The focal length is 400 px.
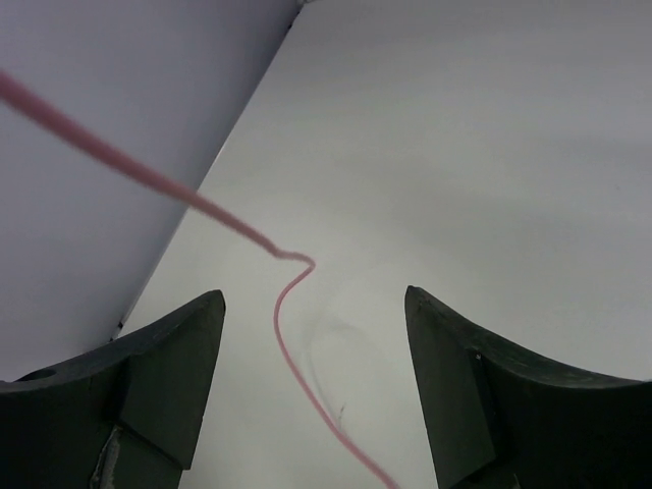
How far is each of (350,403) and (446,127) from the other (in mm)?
266

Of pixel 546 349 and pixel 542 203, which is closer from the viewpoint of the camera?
pixel 546 349

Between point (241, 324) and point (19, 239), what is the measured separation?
0.37 meters

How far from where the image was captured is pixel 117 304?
0.68m

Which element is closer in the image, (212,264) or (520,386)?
(520,386)

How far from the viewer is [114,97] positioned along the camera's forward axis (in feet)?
1.95

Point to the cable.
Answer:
(281, 296)

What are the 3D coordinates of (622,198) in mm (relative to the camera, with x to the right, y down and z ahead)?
(196, -33, 265)

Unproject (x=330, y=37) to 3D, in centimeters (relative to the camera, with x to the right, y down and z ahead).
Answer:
(0.4, -30.9, 58.9)

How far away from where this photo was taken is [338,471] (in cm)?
31.1

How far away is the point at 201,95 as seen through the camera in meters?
0.68

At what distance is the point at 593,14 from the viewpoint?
13.17 inches

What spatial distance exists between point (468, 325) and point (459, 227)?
242 millimetres

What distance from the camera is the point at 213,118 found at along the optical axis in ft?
2.29

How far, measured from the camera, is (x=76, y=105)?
56.8 cm

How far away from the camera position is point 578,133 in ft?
0.99

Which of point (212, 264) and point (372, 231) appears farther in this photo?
point (212, 264)

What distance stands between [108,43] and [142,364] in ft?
2.12
